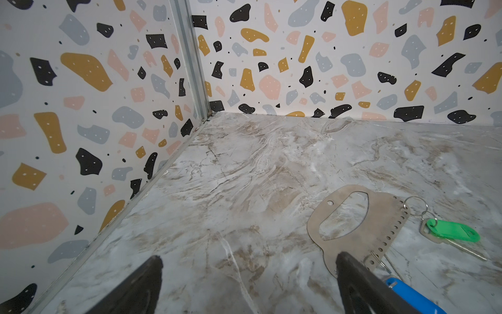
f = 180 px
1. Can you tell me whether the blue key at pixel (412, 296) is within 100 mm of the gripper's fingertips in a straight line?
No
2. To reach the blue key at pixel (412, 296), which vertical direction in the picture must the green key at pixel (454, 231) travel?
Down
3. Holding the green key at pixel (454, 231) in place, does the gripper have to shift left to align with it horizontally?
No
